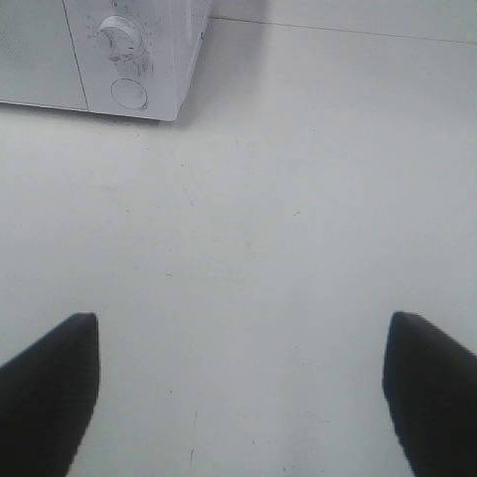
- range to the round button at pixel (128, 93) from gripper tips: 42.2 centimetres.
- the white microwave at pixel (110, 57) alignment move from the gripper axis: 11.1 centimetres left, 4.9 centimetres up.
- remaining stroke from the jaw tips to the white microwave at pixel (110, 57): 36.8 centimetres.
